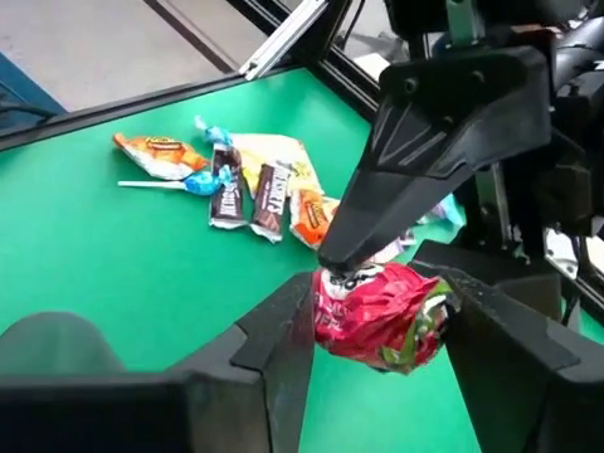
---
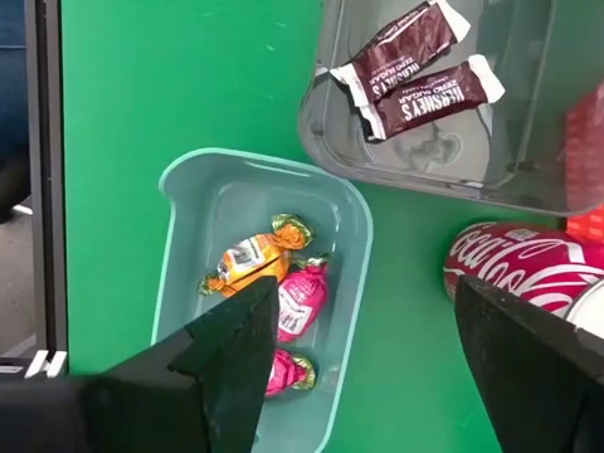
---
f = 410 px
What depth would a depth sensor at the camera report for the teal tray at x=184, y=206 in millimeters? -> 224 mm.
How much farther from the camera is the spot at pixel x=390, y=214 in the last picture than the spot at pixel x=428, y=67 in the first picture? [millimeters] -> 120 mm.
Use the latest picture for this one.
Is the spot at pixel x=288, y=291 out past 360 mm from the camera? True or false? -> False.
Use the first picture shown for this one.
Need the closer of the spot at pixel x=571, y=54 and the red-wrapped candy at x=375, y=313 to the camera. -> The red-wrapped candy at x=375, y=313.
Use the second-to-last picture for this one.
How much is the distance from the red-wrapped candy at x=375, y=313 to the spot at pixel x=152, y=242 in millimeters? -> 259 mm.
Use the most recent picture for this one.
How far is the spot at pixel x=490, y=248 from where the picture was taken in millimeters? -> 193 mm.
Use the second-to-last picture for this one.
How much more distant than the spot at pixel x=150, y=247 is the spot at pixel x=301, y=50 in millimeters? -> 236 mm.
